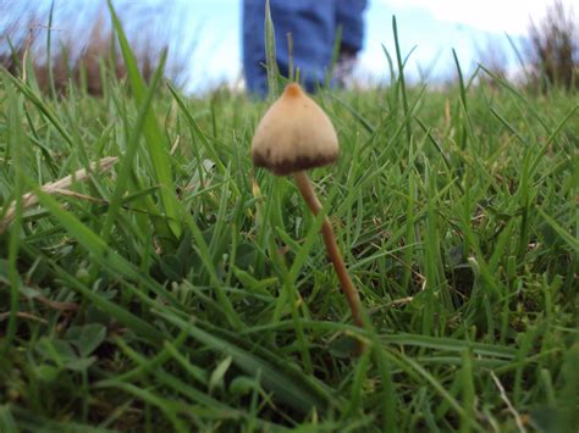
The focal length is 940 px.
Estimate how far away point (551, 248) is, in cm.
18.6
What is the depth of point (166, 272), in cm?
16.9
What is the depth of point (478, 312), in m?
0.174
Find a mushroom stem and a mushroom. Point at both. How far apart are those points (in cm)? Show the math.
Mushroom stem: pixel (331, 246), depth ≈ 15.7 cm
Mushroom: pixel (303, 151), depth ≈ 14.6 cm
Offset across the image ≈ 1.6 cm
Depth offset = 15.7 - 14.6 = 1.1 cm
Distance = sqrt(offset across the image^2 + depth offset^2) = sqrt(1.6^2 + 1.1^2) = 1.9 cm
